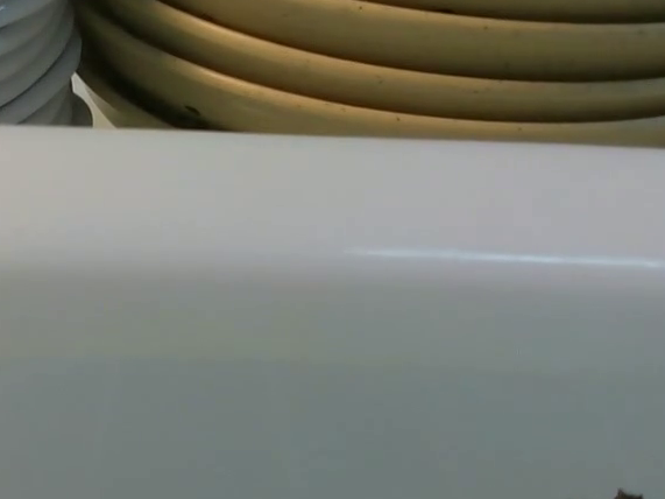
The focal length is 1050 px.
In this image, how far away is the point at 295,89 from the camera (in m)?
0.281

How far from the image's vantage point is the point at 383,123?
28.1cm

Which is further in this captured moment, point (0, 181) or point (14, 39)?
point (14, 39)

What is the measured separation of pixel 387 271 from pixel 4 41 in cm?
13.8

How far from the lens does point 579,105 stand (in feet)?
0.934

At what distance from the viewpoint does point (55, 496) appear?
18.1 cm

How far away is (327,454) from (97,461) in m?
0.039

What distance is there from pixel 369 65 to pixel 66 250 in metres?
0.148

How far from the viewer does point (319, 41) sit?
0.273 metres

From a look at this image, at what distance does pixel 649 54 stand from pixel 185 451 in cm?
17.0

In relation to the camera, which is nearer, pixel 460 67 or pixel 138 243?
pixel 138 243

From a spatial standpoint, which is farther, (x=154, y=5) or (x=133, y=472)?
(x=154, y=5)

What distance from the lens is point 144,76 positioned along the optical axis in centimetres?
28.9

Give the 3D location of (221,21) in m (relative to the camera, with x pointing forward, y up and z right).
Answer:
(0.278, 0.059, -0.029)

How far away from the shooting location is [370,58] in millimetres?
275

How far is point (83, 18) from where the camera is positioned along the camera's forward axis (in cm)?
29.1

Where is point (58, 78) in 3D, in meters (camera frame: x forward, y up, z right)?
(0.279, 0.046, -0.073)

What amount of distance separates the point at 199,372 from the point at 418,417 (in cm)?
3.7

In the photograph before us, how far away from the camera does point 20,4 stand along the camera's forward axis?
248 millimetres

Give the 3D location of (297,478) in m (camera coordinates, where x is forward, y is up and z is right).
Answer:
(0.182, -0.040, -0.006)
